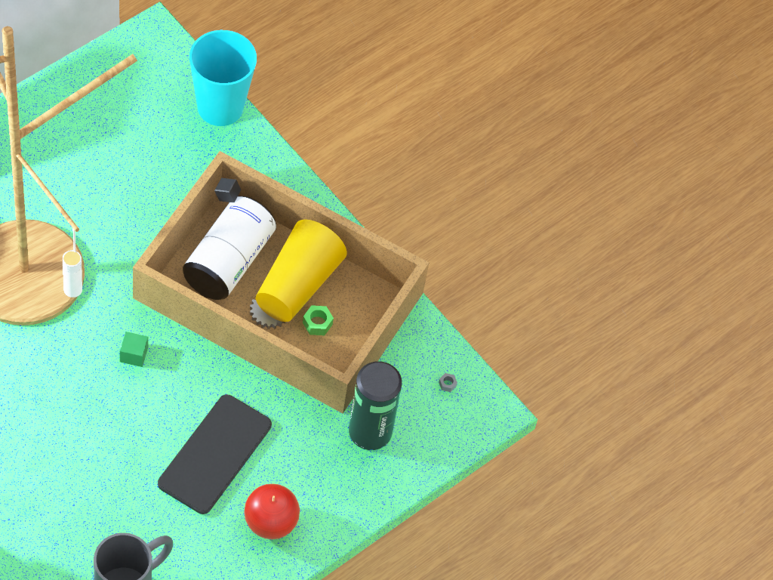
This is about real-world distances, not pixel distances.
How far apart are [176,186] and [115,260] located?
0.13 m

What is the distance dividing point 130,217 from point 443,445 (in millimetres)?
496

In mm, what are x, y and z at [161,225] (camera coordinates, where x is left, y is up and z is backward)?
(283, 81, -3171)

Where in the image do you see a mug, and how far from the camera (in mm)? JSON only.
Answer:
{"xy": [128, 556], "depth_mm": 2902}

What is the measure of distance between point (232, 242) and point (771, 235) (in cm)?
137.4

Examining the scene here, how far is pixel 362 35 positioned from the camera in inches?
169.97

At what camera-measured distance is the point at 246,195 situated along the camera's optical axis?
317.4 cm

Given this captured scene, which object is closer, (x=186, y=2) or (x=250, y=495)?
(x=250, y=495)

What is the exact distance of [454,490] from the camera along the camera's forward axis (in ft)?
12.79

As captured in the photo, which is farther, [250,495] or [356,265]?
[356,265]

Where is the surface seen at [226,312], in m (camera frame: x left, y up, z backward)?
(0.191, -0.027, -3.030)

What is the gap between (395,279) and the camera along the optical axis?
314.0 centimetres

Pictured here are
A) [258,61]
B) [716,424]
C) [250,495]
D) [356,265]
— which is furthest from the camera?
[258,61]

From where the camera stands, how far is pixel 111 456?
3004mm

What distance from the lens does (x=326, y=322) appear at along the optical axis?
3.10m

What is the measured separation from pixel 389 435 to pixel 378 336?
11.9 cm

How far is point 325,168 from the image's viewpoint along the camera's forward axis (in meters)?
4.17

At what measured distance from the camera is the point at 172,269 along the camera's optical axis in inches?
123.48
